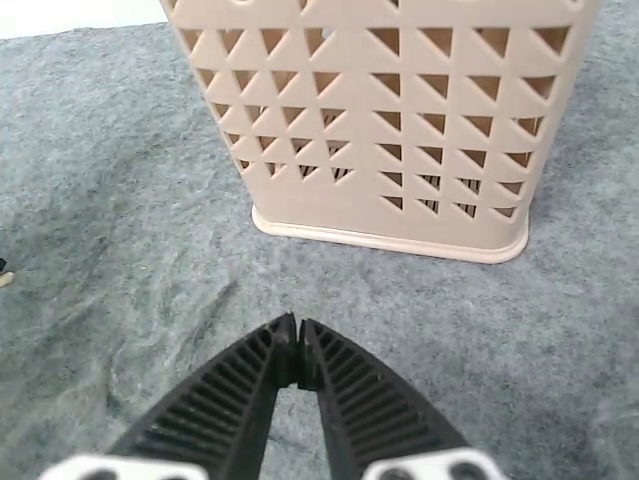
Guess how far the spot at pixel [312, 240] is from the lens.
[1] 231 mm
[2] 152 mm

1

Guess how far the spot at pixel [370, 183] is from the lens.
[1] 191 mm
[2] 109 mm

1

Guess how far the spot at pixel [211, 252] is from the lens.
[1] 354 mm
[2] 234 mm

2

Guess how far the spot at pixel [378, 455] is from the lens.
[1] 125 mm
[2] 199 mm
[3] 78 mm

3

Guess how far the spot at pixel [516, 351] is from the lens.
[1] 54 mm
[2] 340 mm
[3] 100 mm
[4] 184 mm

4

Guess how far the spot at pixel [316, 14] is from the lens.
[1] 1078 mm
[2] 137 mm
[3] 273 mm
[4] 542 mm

2

